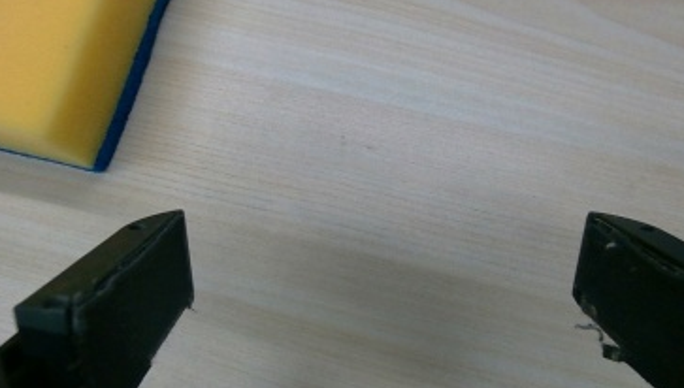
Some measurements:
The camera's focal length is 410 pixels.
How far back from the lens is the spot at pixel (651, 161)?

14.4 centimetres

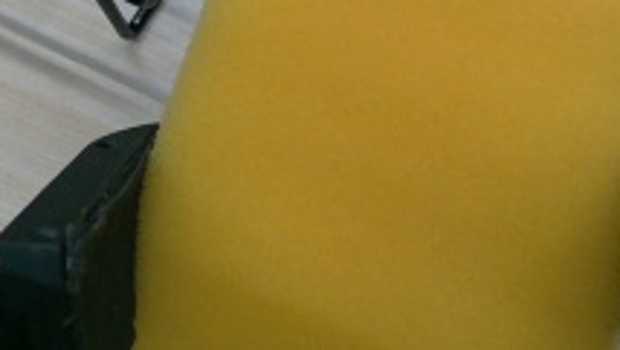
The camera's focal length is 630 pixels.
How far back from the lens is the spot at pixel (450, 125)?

8.5 centimetres

